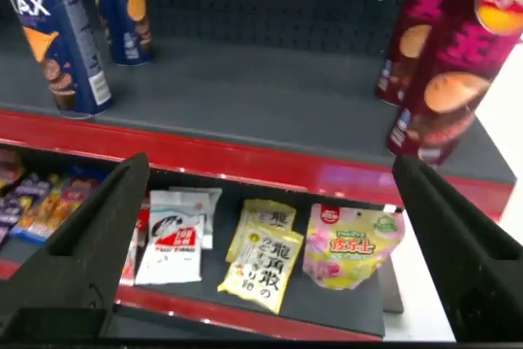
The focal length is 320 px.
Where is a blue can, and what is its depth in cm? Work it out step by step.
Pixel: (53, 18)
Opposite edges: (39, 63), (93, 40)
Size in the image = √((93 − 39)² + (63 − 40)²) = 59 px
True size ≈ 5.8 cm
Depth = focal length × true size / size in the image = 320 × 5.8 / 59 = 31.5 cm
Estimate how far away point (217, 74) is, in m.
0.483
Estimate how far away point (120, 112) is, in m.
0.382
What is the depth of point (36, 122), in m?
0.386
